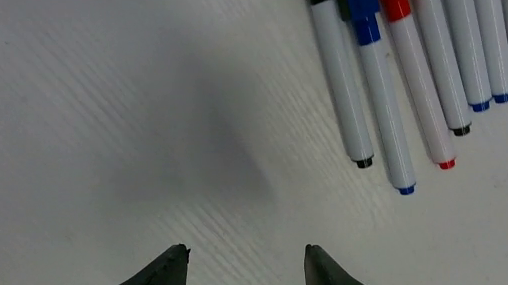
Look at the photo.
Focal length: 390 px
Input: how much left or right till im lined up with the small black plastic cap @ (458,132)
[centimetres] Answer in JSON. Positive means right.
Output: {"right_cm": 9.3}
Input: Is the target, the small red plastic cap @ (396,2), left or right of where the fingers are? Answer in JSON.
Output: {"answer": "right"}
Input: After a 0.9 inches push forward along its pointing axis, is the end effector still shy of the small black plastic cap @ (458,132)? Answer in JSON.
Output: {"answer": true}
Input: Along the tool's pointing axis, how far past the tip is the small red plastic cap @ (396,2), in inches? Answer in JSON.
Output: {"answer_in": 2.9}
